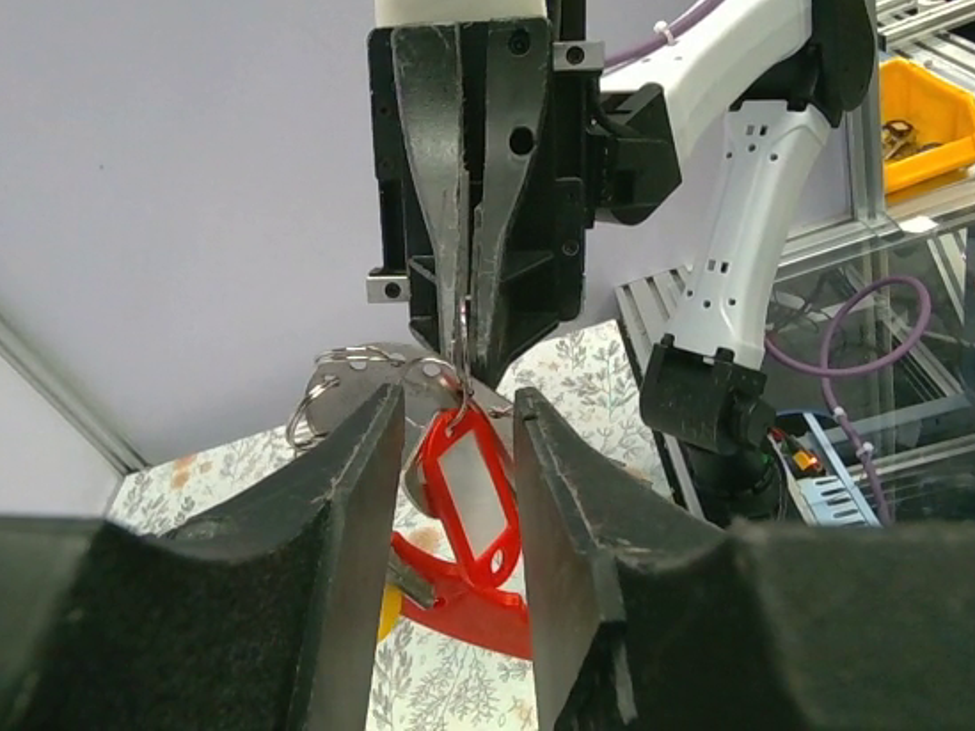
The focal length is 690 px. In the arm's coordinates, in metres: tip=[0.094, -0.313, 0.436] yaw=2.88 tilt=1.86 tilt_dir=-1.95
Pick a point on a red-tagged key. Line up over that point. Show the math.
Red-tagged key: pixel (464, 456)
Going straight down, the gripper lands at: (488, 479)
Error right in the image ≈ -0.004 m
Error up in the image ≈ 0.004 m
Image right, in the arm's axes = (cos(yaw), sin(yaw)) = (cos(2.88), sin(2.88)) = (-0.966, 0.259)
Image up, in the arm's axes = (-sin(yaw), cos(yaw)) = (-0.259, -0.966)
Move = error right * image right + error up * image up = -0.004 * (-0.966, 0.259) + 0.004 * (-0.259, -0.966) = (0.003, -0.005) m
Target = tip + move = (0.094, -0.313) + (0.003, -0.005) = (0.097, -0.318) m
Length of the move = sqrt(0.003^2 + (-0.005)^2) = 0.006 m
Already lined up (within 0.02 m)? 0.006 < 0.02, so yes
